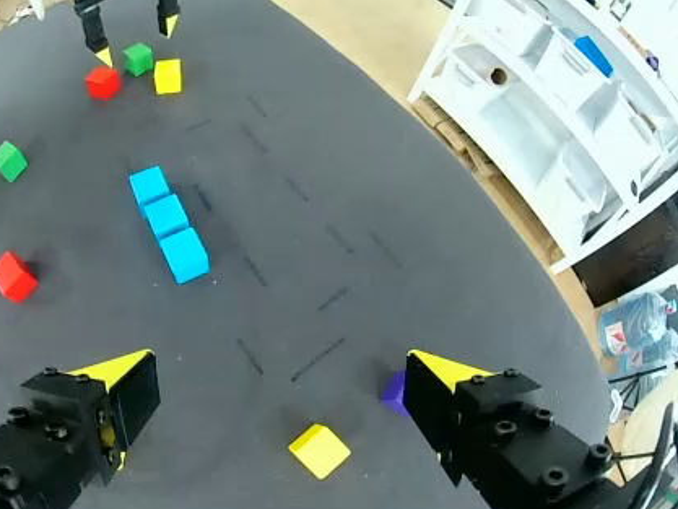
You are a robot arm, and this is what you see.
Question: Estimate the true distance between pixel (316, 426) and pixel (371, 186).
Answer: 9.5in

Question: In three-dimensional space, how far apart are pixel (356, 44) and pixel (171, 444)?
Answer: 80.9in

Question: Does the camera see pixel (371, 186) from a shorter distance than pixel (556, 205)?
Answer: yes

Question: Estimate the camera's range to pixel (425, 80).
Answer: 58.5in

Question: Next: pixel (356, 44) or pixel (345, 475), which is closer to the camera?
Answer: pixel (345, 475)

Question: Give the depth of pixel (316, 426) relative to the camera.
Answer: 9.3in

